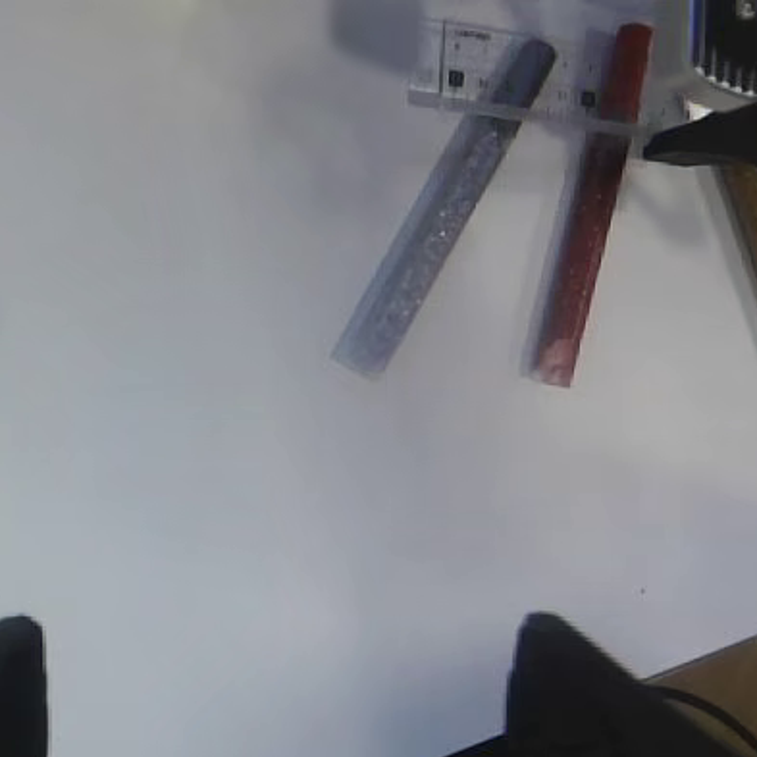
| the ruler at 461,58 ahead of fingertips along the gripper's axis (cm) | 25.8 |
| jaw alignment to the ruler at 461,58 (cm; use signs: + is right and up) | 6.6, 7.4 |
